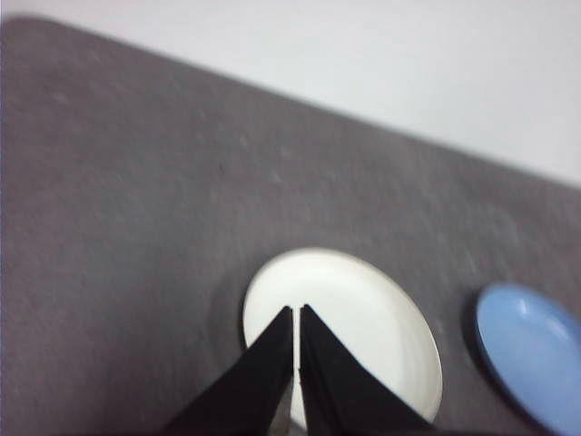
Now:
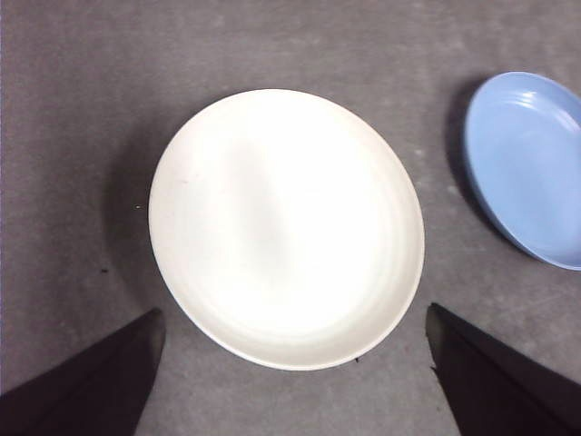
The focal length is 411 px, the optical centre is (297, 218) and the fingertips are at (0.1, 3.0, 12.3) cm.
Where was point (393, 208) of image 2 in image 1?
[418, 357]
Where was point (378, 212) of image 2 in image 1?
[405, 357]
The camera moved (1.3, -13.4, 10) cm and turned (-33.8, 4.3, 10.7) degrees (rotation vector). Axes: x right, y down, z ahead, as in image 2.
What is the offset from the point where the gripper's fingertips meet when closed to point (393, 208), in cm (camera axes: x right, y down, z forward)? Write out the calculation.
Same point in image 1: (418, 357)
Lens distortion: small
Corrected for the turn = (418, 357) rotated by (33.8, -4.3, -10.7) degrees = (384, 86)
Disparity in y = 86 − 208 = -122 px
Pixels from centre = 86 − 218 = -132 px
Depth = (focal length × move down − pixels from centre × move ahead) ÷ disparity = (411 × (-13.4) − (-132) × 10) ÷ (-122) = (-5507.4 − (-1320)) ÷ (-122) = -4187.4 ÷ (-122) = 34.3 cm
Right of the camera = (x − centre x) × depth ÷ focal length = (393 − 297) × 34.3 ÷ 411 = 8.0 cm
Down from the camera = (y − centre y) × depth ÷ focal length = (208 − 218) × 34.3 ÷ 411 = -0.8 cm
Offset = (right, down, depth) − fingertips = (8.0, -0.8, 34.3) − (0.1, 3.0, 12.3) = (7.9, -3.8, 22.0) cm
Between the fingers? no
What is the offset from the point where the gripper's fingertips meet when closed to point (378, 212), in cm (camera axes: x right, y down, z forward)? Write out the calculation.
Same point in image 1: (405, 357)
Lens distortion: small
Corrected for the turn = (405, 357) rotated by (33.8, -4.3, -10.7) degrees = (372, 89)
Disparity in y = 89 − 212 = -123 px
Pixels from centre = 89 − 218 = -129 px
Depth = (focal length × move down − pixels from centre × move ahead) ÷ disparity = (411 × (-13.4) − (-129) × 10) ÷ (-123) = (-5507.4 − (-1290)) ÷ (-123) = -4217.4 ÷ (-123) = 34.3 cm
Right of the camera = (x − centre x) × depth ÷ focal length = (378 − 297) × 34.3 ÷ 411 = 6.8 cm
Down from the camera = (y − centre y) × depth ÷ focal length = (212 − 218) × 34.3 ÷ 411 = -0.5 cm
Offset = (right, down, depth) − fingertips = (6.8, -0.5, 34.3) − (0.1, 3.0, 12.3) = (6.7, -3.5, 22.0) cm
Between the fingers? no
